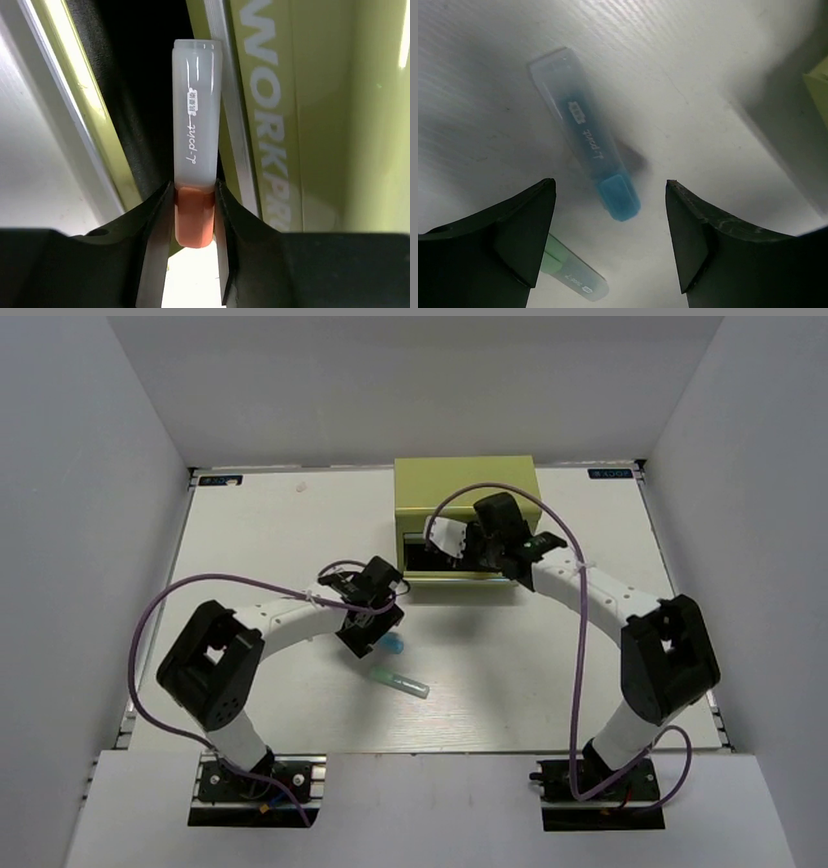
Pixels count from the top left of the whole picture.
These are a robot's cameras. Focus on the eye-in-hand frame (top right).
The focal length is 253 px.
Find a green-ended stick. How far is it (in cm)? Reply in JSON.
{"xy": [575, 276], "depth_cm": 20.1}
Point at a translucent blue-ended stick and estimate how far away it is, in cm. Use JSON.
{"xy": [586, 138], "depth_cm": 13.5}
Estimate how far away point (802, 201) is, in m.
0.260
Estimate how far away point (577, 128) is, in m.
0.132
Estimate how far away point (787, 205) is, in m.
0.256
